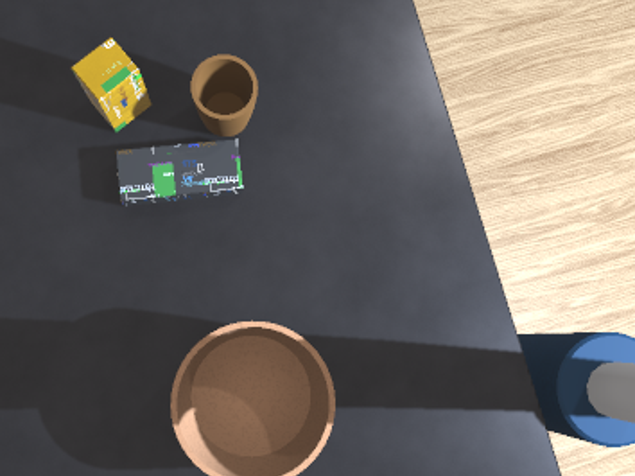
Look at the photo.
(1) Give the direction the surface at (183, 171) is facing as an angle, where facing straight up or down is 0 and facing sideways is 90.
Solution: 0 degrees
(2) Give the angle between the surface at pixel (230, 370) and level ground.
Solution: 0 degrees
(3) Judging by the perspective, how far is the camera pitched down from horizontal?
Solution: 79 degrees
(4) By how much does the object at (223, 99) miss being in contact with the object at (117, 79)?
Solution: 1.4 inches
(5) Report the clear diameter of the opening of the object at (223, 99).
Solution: 1.7 inches
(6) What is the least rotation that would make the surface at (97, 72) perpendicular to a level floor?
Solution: 90 degrees
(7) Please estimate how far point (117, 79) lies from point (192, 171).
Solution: 3.5 inches
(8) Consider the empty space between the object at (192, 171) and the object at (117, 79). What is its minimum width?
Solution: 0.8 inches
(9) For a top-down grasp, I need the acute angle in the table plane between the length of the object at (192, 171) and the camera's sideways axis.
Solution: 7 degrees
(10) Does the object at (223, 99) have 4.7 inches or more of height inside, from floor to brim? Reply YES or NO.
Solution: NO
